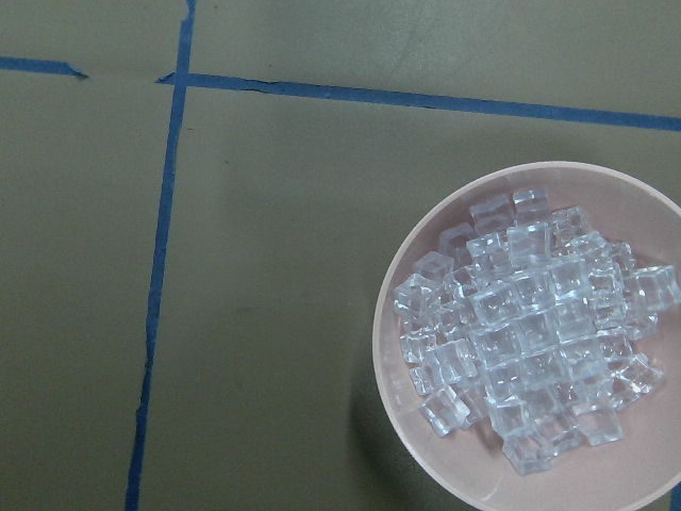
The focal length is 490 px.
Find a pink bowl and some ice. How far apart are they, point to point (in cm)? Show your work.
Pink bowl: at (623, 474), depth ≈ 29.2 cm
Ice: at (528, 240), depth ≈ 30.4 cm
Offset across the image ≈ 14.9 cm
Depth offset = 30.4 - 29.2 = 1.2 cm
Straight-line distance = sqrt(offset across the image^2 + depth offset^2) = sqrt(14.9^2 + 1.2^2) = 14.9 cm
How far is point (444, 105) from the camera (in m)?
0.370
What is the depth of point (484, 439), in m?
0.325
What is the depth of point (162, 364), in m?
0.377
